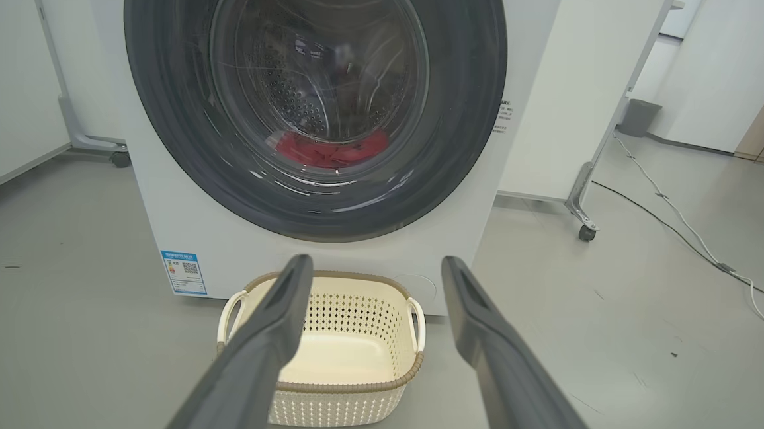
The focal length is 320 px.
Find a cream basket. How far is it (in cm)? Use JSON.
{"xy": [350, 404], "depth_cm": 43.8}
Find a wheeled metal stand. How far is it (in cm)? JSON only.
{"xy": [584, 231], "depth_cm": 115.1}
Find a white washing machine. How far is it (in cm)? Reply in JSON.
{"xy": [493, 170], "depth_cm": 51.4}
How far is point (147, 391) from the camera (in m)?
0.512
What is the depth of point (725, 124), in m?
2.630
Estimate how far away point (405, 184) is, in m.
0.485
